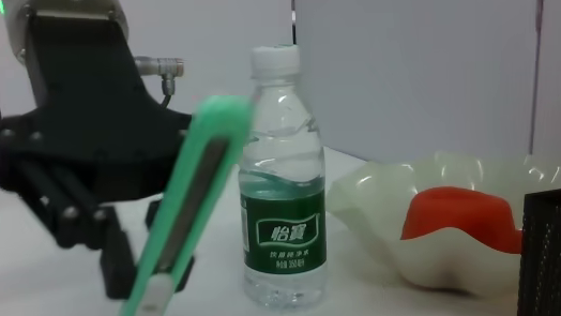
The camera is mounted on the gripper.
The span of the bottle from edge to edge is 2.2 inches.
